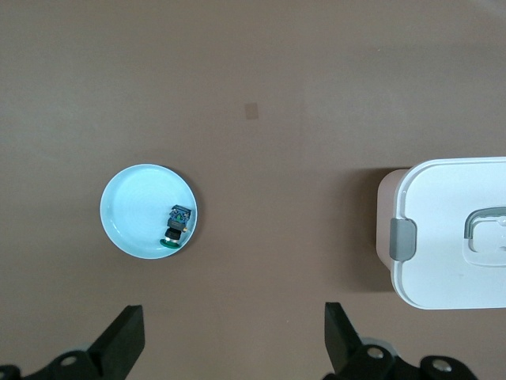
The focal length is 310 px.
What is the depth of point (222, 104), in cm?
57.4
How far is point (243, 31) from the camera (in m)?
0.56
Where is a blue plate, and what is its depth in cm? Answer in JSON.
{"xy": [130, 204], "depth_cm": 59.7}
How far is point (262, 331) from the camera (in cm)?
63.7
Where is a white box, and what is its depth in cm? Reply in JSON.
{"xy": [451, 238], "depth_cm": 45.5}
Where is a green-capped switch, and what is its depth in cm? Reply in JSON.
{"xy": [178, 224], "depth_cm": 57.5}
